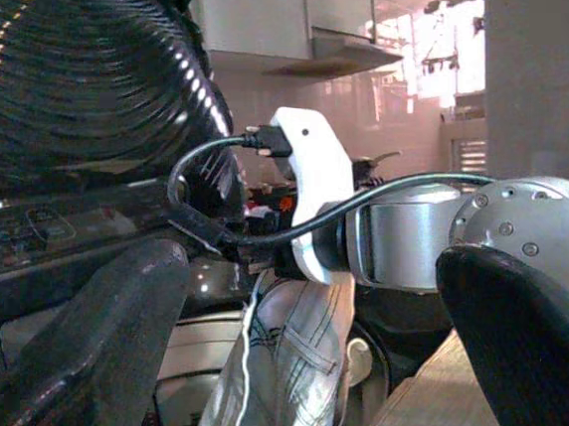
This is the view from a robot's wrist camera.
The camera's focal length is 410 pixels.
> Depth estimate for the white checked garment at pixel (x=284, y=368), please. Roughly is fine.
331 mm
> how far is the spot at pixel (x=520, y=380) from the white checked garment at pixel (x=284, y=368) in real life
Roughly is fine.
280 mm
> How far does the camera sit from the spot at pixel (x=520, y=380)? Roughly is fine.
72 mm
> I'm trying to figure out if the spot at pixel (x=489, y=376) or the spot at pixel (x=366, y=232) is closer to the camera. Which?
the spot at pixel (x=489, y=376)
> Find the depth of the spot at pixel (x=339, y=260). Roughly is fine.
249 mm
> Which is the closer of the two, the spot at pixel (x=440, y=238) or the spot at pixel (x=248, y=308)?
the spot at pixel (x=440, y=238)
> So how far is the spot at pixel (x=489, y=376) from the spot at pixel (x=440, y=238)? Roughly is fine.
126 mm
